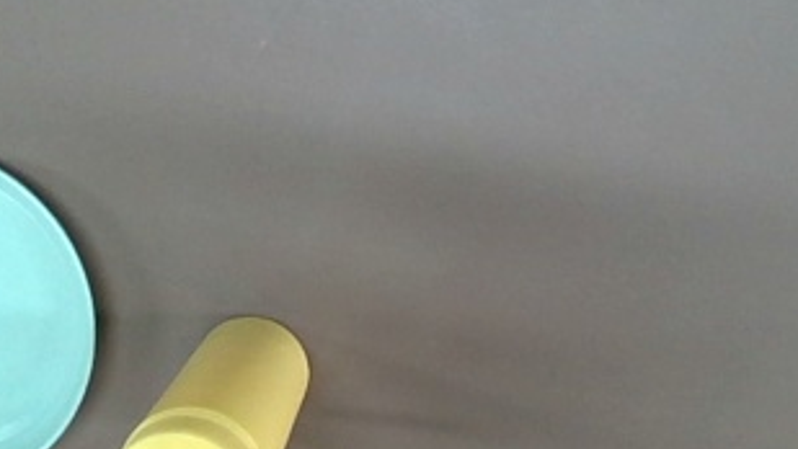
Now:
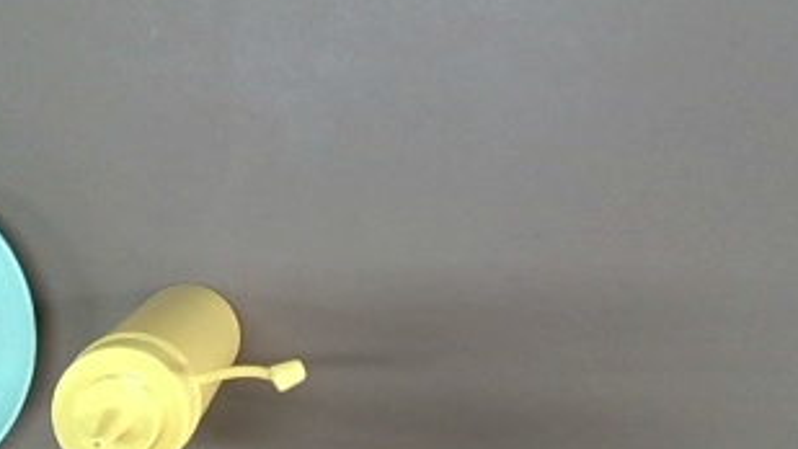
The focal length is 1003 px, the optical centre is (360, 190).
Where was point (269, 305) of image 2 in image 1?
[346, 350]
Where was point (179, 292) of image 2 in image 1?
[251, 331]
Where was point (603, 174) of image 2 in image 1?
[731, 270]
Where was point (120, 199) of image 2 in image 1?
[201, 218]
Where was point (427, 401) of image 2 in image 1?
out of view
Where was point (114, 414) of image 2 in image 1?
out of view
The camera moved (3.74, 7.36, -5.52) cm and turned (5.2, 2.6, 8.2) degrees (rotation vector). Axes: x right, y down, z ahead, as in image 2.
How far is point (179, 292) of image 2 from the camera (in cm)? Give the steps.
In image 1: (251, 331)
Lens distortion: small
Corrected for the turn = (251, 331) rotated by (-5.2, -2.6, -8.2) degrees = (231, 444)
Shift in y = 444 - 292 = 152 px
Pixels from centre = 444 - 190 = 254 px
Depth = (focal length × move down - pixels from centre × move ahead) / shift = (1003 × 7.36 - 254 × (-5.52)) / 152 = (7382.08 - (-1402.08)) / 152 = 8784.16 / 152 = 57.8 cm
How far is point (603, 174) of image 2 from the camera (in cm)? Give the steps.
In image 1: (731, 270)
Lens distortion: small
Corrected for the turn = (731, 270) rotated by (-5.2, -2.6, -8.2) degrees = (697, 310)
Shift in y = 310 - 174 = 136 px
Pixels from centre = 310 - 190 = 120 px
Depth = (focal length × move down - pixels from centre × move ahead) / shift = (1003 × 7.36 - 120 × (-5.52)) / 136 = (7382.08 - (-662.4)) / 136 = 8044.48 / 136 = 59.2 cm
